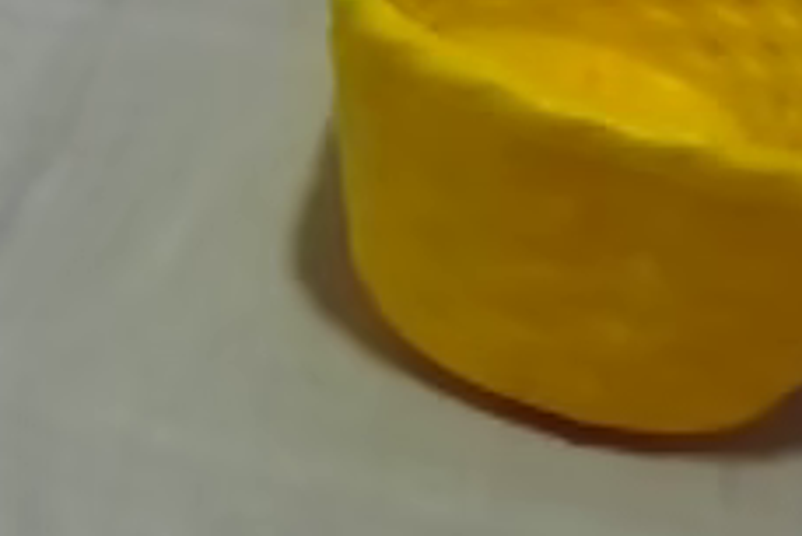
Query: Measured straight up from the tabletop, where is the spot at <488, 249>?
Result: 6 centimetres
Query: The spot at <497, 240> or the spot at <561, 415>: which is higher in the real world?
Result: the spot at <497, 240>
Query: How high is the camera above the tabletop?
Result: 27 centimetres
